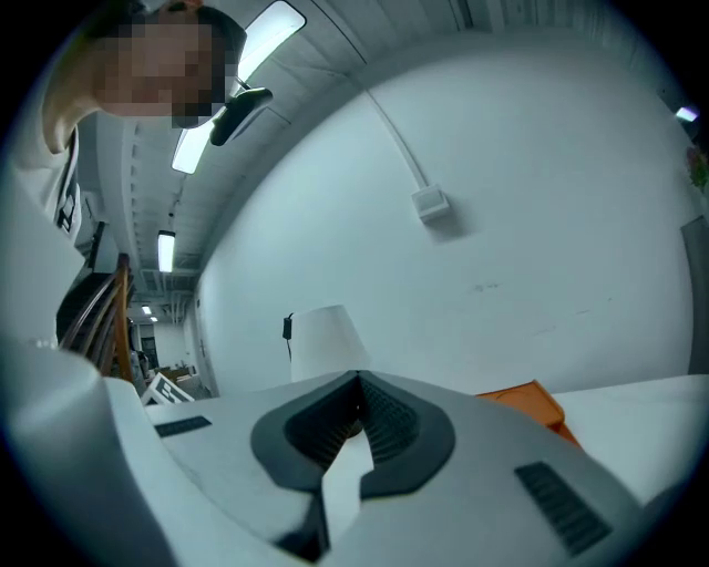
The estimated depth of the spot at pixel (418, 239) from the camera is 46.4 cm.
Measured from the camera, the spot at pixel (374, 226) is 54.0 cm away.
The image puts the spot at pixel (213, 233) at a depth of 176.8 cm.
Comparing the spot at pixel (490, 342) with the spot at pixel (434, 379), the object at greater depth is the spot at pixel (434, 379).
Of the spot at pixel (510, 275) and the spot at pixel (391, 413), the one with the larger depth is the spot at pixel (510, 275).
